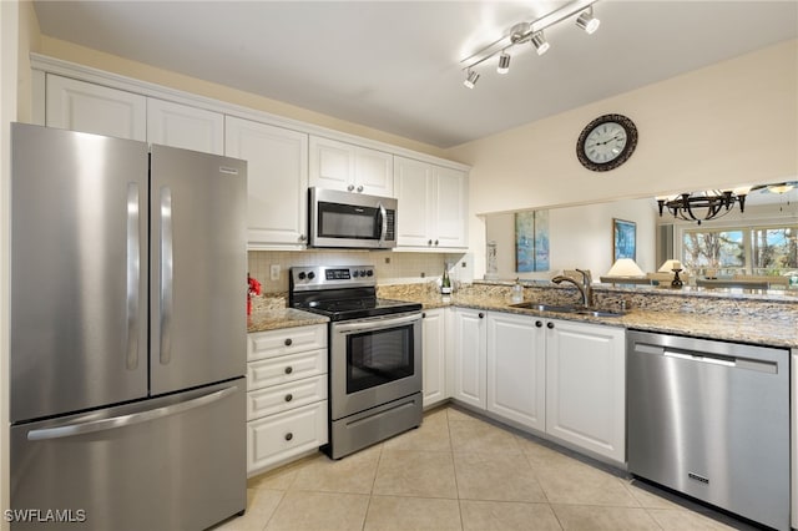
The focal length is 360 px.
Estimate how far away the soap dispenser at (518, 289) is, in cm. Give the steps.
Edges: (517, 278), (517, 303)
True size ≈ 21.7 cm
Size in the image = 303 - 278 = 25 px
Distance from the camera = focal length * true size / size in the image = 360 * 21.7 / 25 = 312.5 cm
